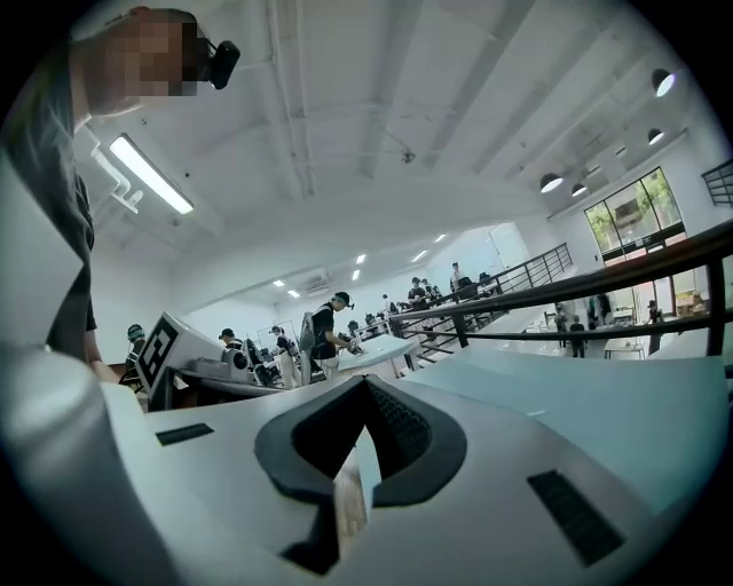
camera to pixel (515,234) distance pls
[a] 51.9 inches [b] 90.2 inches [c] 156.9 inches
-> [c] 156.9 inches
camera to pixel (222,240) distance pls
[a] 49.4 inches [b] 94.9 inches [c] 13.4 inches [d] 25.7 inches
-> [b] 94.9 inches
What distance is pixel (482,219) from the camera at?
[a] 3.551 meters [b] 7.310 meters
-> [a] 3.551 meters
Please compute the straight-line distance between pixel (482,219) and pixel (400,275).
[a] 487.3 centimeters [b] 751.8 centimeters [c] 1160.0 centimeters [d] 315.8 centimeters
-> [d] 315.8 centimeters
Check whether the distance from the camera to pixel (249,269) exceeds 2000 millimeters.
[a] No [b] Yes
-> [b] Yes
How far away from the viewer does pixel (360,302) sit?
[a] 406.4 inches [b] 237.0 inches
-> [b] 237.0 inches
